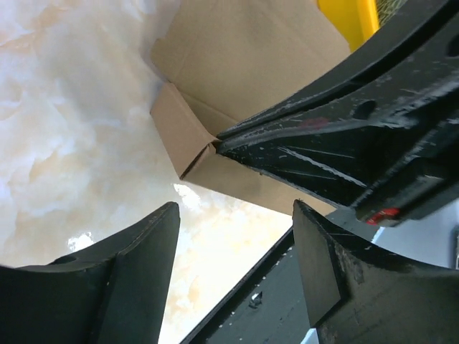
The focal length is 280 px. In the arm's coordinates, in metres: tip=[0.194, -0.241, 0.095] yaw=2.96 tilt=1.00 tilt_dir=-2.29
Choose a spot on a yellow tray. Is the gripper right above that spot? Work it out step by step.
Yellow tray: pixel (354, 17)
Going straight down, the gripper lands at: (166, 191)
Offset right in the image ~ 0.183 m
Offset up in the image ~ 0.167 m
Image right, in the arm's axes = (cos(yaw), sin(yaw)) = (cos(2.96), sin(2.96)) = (-0.984, 0.181)
Image up, in the arm's axes = (-sin(yaw), cos(yaw)) = (-0.181, -0.984)
Move = offset right * image right + offset up * image up = 0.183 * (-0.984, 0.181) + 0.167 * (-0.181, -0.984) = (-0.210, -0.131) m
New position = tip + move = (0.194, -0.241) + (-0.210, -0.131) = (-0.016, -0.372) m
Length of the move = sqrt((-0.210)**2 + (-0.131)**2) = 0.248 m
Lined up (within 0.02 m)? 0.248 >= 0.02, so no
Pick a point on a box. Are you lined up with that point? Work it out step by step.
Box: pixel (233, 57)
Going straight down, the gripper lands at: (166, 191)
Offset right in the image ~ 0.041 m
Offset up in the image ~ 0.102 m
Image right, in the arm's axes = (cos(yaw), sin(yaw)) = (cos(2.96), sin(2.96)) = (-0.984, 0.181)
Image up, in the arm's axes = (-sin(yaw), cos(yaw)) = (-0.181, -0.984)
Move = offset right * image right + offset up * image up = 0.041 * (-0.984, 0.181) + 0.102 * (-0.181, -0.984) = (-0.059, -0.093) m
New position = tip + move = (0.194, -0.241) + (-0.059, -0.093) = (0.135, -0.334) m
Length of the move = sqrt((-0.059)**2 + (-0.093)**2) = 0.110 m
Lined up (within 0.02 m)? 0.110 >= 0.02, so no
